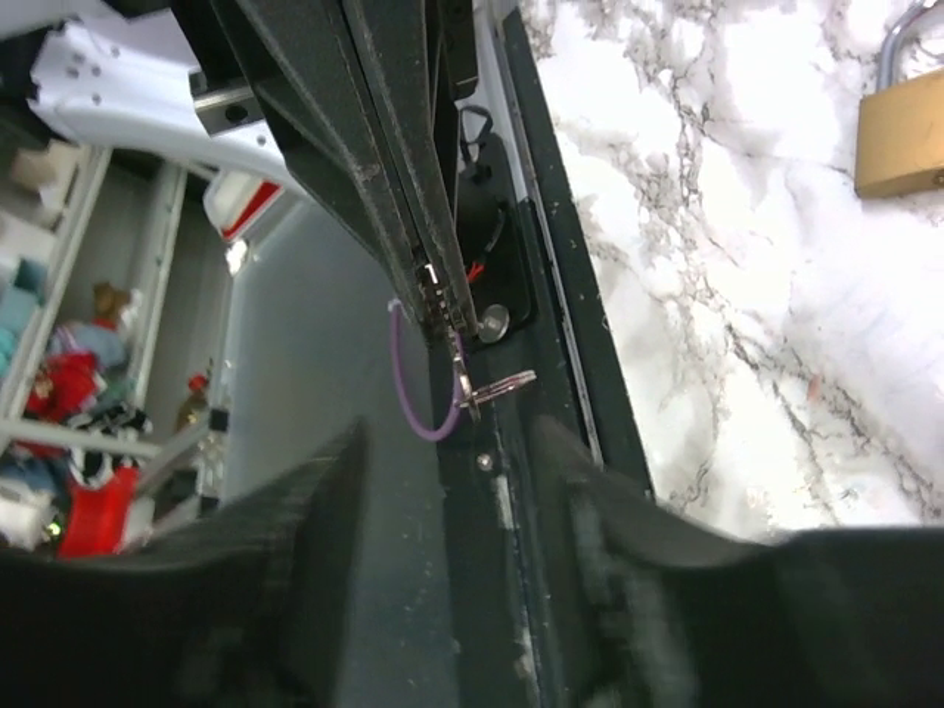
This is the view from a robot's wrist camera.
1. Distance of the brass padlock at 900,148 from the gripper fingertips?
Around 248 millimetres to the brass padlock at 900,148.
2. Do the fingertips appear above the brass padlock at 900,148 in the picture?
No.
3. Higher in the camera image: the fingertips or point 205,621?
The fingertips are higher in the camera image.
